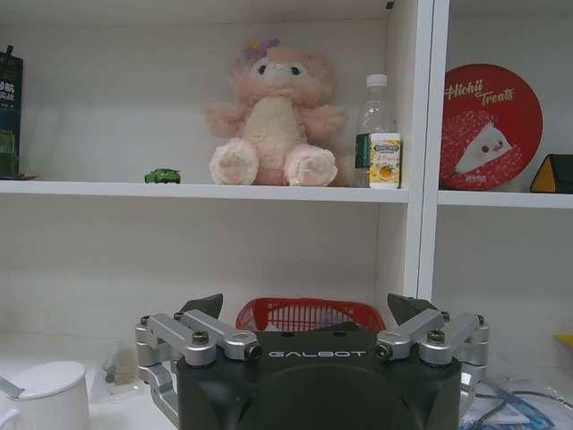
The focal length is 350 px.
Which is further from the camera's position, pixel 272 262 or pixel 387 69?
pixel 272 262

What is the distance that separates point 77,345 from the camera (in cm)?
74.8

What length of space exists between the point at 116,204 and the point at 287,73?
17.89 inches

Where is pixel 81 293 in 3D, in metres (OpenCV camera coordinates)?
(-0.462, 0.163, 0.782)

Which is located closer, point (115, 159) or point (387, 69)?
point (387, 69)

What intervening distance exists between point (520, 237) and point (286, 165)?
1.613 feet

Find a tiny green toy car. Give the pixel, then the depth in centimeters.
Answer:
[162, 176], 55.0 centimeters

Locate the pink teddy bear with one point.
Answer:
(273, 116)

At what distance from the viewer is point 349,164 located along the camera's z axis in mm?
621

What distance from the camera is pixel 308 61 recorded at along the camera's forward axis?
625mm

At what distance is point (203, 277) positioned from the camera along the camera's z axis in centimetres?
75.1

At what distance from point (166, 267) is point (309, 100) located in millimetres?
454

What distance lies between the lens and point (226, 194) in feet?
1.597

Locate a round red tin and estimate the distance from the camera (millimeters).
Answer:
[491,126], 599 millimeters

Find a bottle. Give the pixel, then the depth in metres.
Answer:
(384,135), 0.504 metres

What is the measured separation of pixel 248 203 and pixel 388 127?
0.317m

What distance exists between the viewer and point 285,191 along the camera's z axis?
18.82 inches

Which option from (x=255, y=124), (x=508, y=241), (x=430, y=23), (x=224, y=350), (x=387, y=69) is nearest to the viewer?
(x=224, y=350)

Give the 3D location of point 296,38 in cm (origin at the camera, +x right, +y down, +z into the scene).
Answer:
(1.7, -35.6, 68.5)

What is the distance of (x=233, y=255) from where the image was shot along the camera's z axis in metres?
0.741

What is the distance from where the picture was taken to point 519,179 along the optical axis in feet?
2.156
